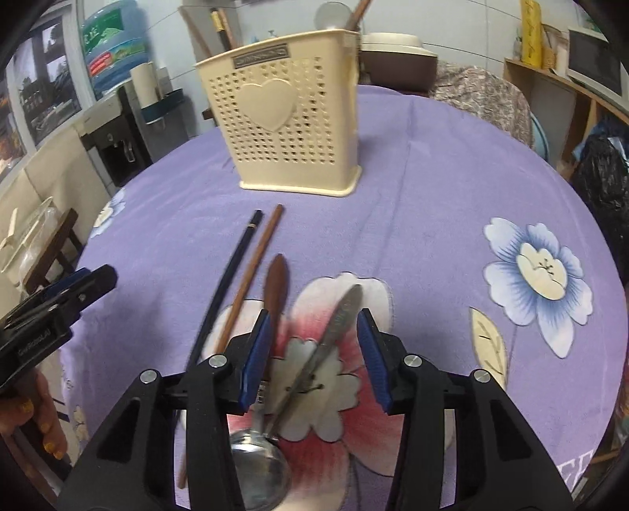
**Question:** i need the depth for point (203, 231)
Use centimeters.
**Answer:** 22.3 centimeters

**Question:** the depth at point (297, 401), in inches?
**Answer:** 4.6 inches

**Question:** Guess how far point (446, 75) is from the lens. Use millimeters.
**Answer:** 545 millimeters

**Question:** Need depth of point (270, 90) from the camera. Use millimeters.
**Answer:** 161 millimeters

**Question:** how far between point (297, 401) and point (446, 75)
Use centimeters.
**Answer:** 91.1 centimeters

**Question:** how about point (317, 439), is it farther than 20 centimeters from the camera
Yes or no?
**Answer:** no

